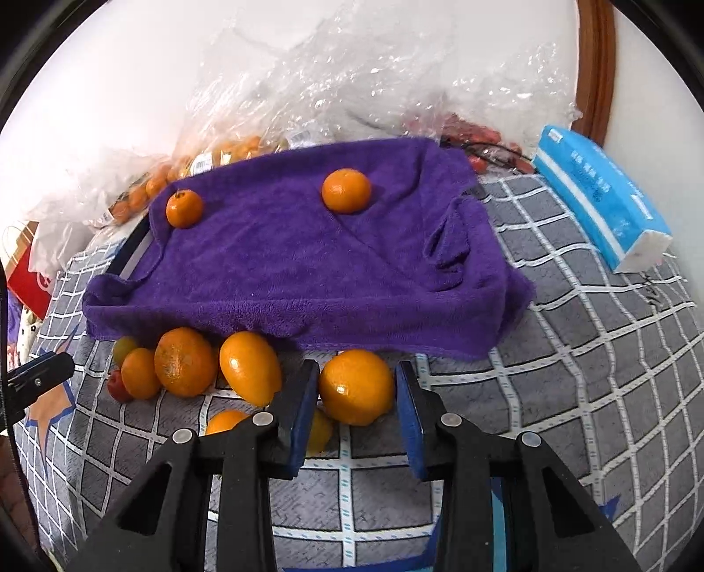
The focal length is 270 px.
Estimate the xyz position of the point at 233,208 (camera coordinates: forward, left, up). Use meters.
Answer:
(0.255, 0.130, 0.097)

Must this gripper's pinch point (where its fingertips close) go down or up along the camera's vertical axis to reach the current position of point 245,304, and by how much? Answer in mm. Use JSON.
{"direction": "up", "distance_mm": 34}

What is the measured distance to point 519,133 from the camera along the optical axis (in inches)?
10.61

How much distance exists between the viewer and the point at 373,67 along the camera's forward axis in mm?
198

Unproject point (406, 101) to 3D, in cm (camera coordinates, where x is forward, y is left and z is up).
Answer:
(22.4, -5.2, 20.6)

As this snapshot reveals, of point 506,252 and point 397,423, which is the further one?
point 506,252

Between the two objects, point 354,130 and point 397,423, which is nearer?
point 397,423

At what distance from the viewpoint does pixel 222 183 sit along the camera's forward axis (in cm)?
26.7

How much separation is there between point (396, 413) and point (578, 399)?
100 mm

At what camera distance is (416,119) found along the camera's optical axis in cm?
24.3

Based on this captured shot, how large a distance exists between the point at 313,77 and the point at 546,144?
266 millimetres

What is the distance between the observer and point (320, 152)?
0.814ft

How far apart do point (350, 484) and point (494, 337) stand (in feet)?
0.33

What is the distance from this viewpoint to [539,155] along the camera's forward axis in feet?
0.69

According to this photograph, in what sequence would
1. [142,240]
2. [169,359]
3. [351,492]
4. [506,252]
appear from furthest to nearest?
[142,240] > [506,252] > [169,359] > [351,492]

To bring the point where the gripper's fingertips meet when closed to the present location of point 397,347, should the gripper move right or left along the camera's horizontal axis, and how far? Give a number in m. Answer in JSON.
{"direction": "right", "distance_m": 0.020}

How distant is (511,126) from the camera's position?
266 mm

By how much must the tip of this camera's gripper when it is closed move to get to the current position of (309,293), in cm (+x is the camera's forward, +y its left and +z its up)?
(4.3, 3.2, 4.1)

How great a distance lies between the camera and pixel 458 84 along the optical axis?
0.27 m

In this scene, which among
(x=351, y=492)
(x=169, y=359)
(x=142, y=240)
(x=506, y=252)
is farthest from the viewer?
(x=142, y=240)

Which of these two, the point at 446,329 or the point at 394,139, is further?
the point at 394,139

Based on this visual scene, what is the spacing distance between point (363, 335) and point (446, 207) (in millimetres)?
109

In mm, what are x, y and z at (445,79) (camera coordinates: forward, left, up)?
(272, -123, 309)

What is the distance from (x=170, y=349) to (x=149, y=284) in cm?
12.7

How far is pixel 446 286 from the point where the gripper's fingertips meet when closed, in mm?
73

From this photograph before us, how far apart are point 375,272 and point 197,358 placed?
12.1 centimetres

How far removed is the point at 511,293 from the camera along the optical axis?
0.14 meters
